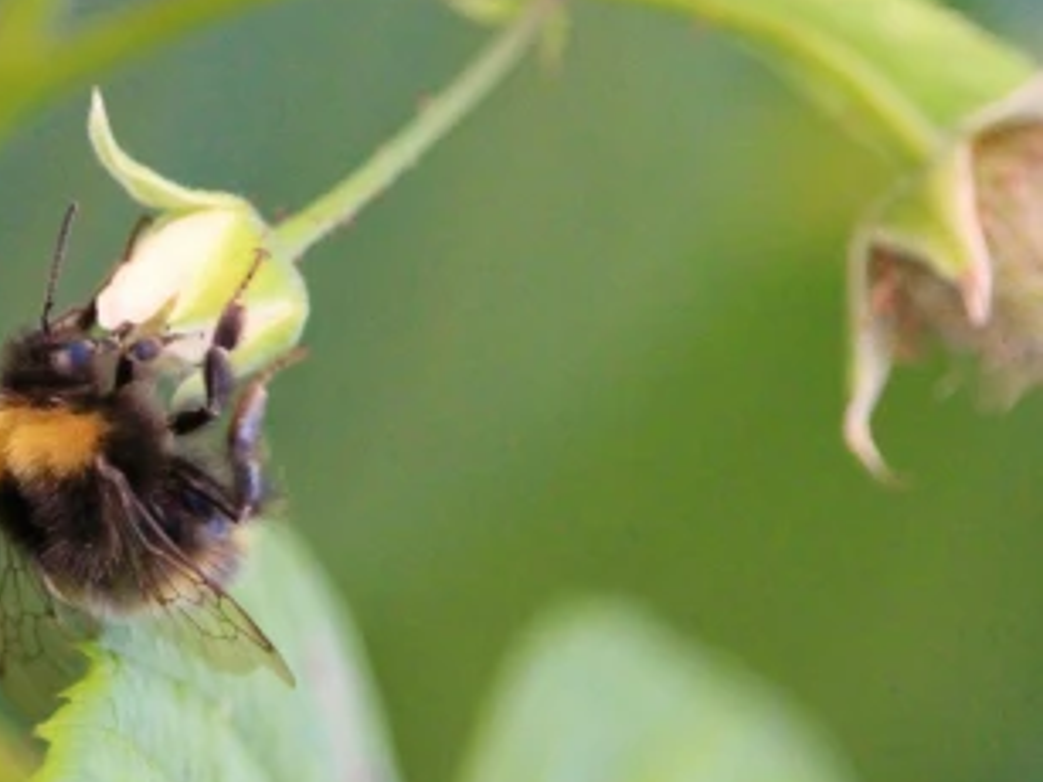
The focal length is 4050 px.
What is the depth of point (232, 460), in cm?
14.6
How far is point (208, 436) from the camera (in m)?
0.149
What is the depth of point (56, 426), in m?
0.149
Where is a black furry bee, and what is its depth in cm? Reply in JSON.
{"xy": [113, 491], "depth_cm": 14.5}
